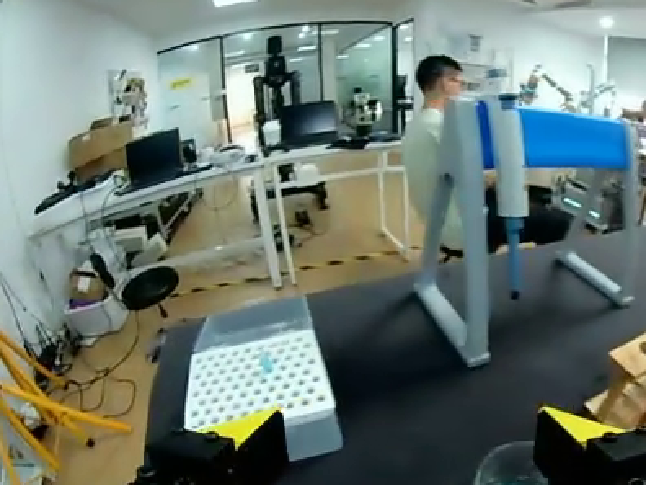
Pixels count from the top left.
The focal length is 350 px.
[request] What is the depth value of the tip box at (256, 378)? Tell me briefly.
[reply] Depth: 0.9ft.
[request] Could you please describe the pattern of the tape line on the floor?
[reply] Black and yellow stripes.
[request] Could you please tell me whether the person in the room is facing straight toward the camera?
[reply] No, they're turned away.
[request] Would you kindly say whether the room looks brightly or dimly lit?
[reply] Brightly lit.
